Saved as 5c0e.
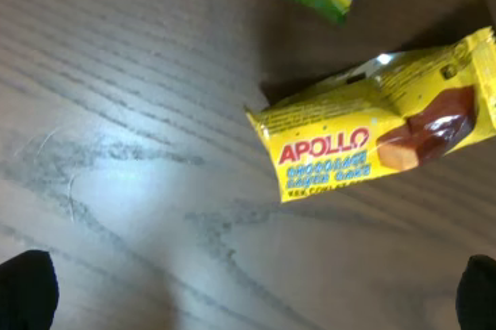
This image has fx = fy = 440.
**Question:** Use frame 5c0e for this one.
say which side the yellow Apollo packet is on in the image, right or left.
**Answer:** right

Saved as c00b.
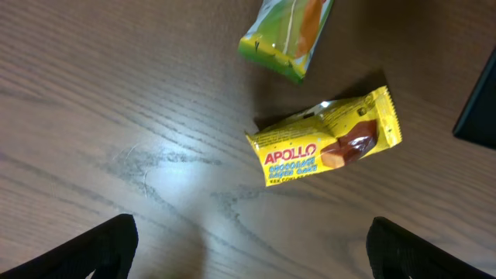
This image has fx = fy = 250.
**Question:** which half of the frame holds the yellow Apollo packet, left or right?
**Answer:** right

